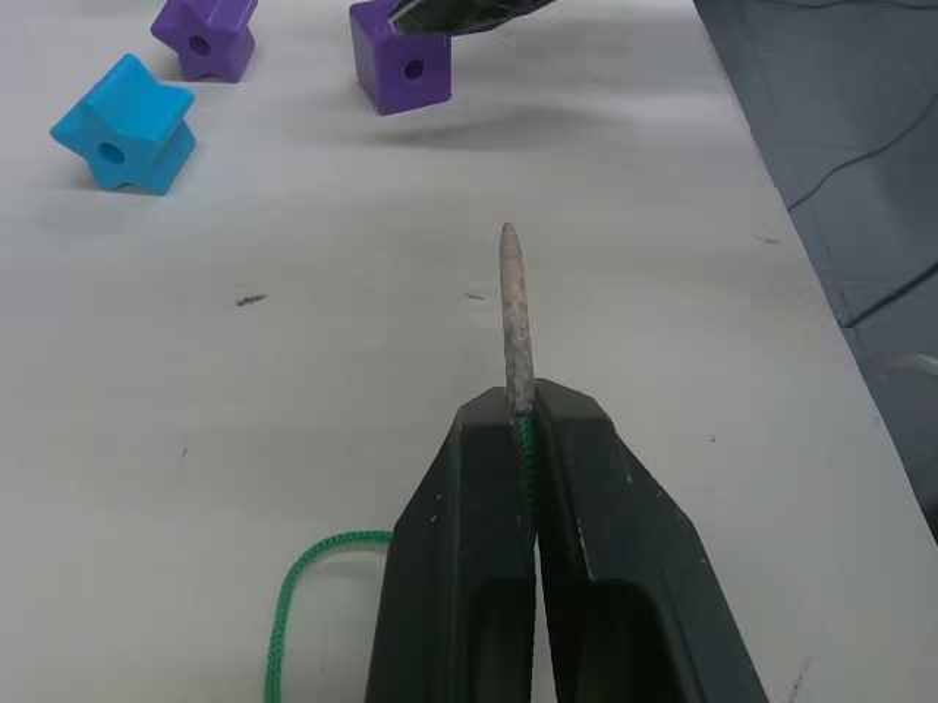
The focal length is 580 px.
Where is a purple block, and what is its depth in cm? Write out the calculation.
Location: (210, 35)
Edges: (163, 41), (254, 41)
Size in pixels = 254 - 163 = 91 px
Real size ≈ 3.6 cm
Depth = focal length · real size / size in pixels = 580 · 3.6 / 91 = 22.9 cm
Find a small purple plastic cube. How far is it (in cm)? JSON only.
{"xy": [405, 69], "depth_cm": 21.2}
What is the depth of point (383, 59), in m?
0.205
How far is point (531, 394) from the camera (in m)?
0.092
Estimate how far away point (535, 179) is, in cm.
20.0
